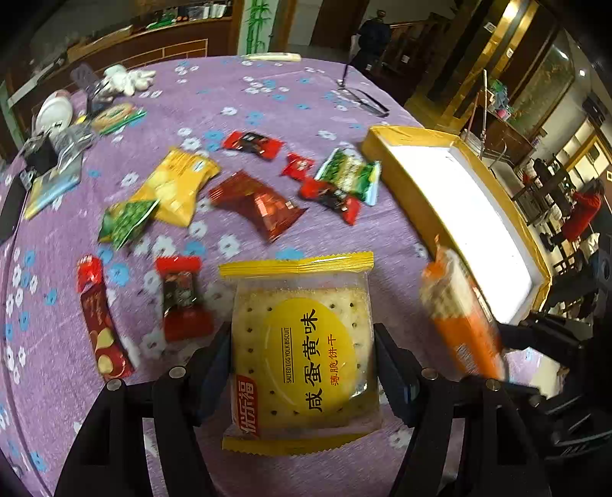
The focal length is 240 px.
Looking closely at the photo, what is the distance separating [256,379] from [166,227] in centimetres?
15.5

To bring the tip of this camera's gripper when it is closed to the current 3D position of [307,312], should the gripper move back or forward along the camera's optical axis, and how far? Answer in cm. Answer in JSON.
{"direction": "back", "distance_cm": 2.0}

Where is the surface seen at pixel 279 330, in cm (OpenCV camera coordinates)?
(-1.1, 3.1, 10.6)

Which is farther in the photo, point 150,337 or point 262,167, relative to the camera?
point 262,167

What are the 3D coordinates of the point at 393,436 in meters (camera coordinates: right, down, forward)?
(0.075, 0.142, 0.144)

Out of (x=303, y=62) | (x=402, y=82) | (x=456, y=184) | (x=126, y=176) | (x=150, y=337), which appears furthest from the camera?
(x=402, y=82)

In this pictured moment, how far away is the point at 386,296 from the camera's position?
201mm

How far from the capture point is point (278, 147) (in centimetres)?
25.1

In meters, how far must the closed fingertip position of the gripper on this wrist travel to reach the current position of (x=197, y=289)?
0.087

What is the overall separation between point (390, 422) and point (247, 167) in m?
0.282

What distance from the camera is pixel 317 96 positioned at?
0.355 meters

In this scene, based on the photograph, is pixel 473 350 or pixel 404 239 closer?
pixel 473 350

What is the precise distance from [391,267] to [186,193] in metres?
0.201

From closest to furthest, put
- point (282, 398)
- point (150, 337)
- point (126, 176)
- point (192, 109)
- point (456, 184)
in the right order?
point (282, 398), point (150, 337), point (126, 176), point (192, 109), point (456, 184)

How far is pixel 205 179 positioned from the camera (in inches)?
7.75

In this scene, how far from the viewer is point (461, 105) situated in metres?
1.346

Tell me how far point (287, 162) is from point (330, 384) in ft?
0.766

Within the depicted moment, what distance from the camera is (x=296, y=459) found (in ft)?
0.411

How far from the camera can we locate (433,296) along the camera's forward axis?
0.104m

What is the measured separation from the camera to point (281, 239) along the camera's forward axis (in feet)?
0.672

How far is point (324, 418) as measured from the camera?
0.290 feet

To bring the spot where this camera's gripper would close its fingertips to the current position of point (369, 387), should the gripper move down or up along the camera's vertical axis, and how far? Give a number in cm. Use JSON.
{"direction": "down", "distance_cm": 2.2}

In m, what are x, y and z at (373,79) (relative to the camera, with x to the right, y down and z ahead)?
(0.914, -2.356, 2.211)

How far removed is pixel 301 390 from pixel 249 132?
0.877 feet

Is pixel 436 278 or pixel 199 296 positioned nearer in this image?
pixel 436 278

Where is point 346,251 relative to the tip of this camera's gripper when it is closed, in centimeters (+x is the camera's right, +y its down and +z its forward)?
(4.1, -4.6, 8.3)

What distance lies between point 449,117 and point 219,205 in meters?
2.267
